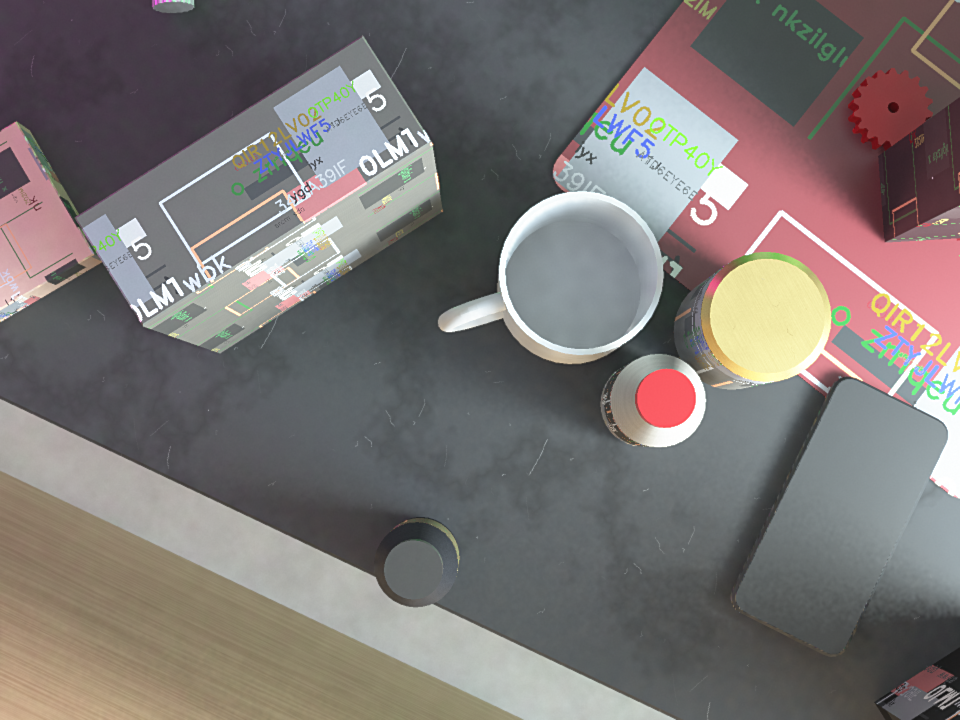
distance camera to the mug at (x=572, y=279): 92.6 cm
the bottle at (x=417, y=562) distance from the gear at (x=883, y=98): 38.0 cm
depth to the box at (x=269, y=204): 71.8 cm
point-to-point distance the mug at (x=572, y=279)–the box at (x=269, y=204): 25.6 cm
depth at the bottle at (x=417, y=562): 81.8 cm
